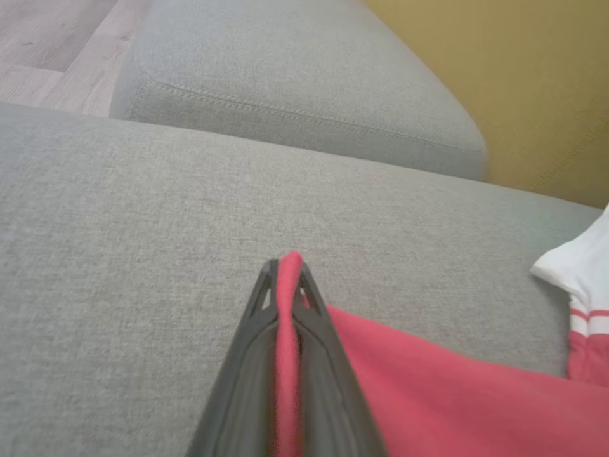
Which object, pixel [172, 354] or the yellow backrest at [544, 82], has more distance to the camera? the yellow backrest at [544, 82]
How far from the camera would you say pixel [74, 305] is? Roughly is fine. 11 cm
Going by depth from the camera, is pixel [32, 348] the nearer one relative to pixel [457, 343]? yep
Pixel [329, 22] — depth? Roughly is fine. 55 cm
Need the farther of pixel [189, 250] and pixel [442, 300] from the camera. pixel [442, 300]
